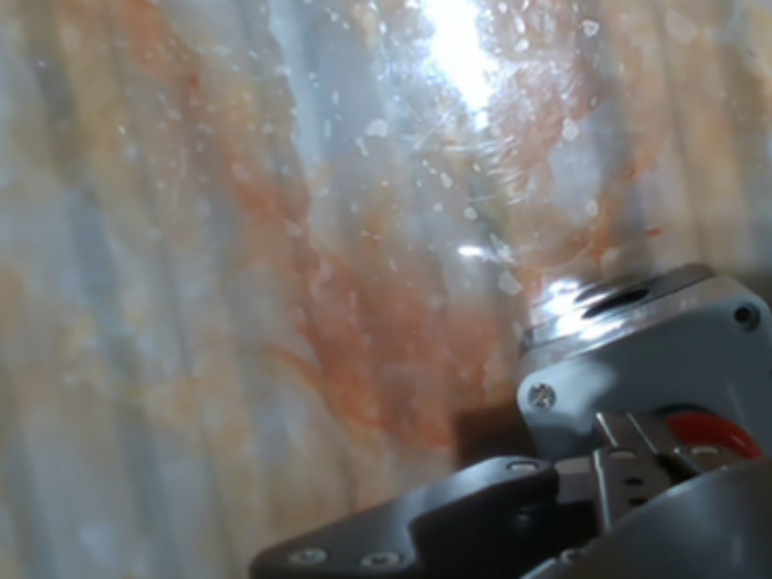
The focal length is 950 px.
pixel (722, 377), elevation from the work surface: 71mm
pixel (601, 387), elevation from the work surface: 70mm
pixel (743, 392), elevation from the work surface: 71mm
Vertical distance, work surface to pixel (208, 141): 0mm
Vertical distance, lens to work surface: 323mm
